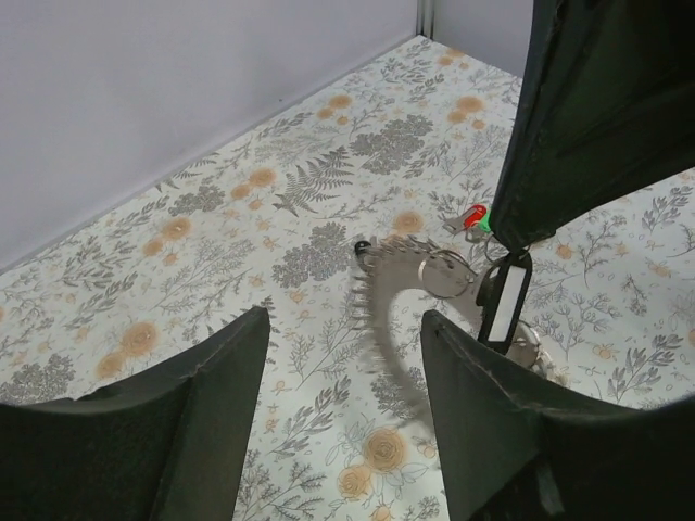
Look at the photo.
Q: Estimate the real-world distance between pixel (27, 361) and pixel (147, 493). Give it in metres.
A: 0.560 m
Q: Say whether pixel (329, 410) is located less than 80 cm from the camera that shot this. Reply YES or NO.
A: YES
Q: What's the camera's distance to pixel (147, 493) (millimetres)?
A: 67 mm
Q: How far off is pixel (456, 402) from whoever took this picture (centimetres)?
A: 10.3 cm
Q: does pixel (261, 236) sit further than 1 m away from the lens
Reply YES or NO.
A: NO
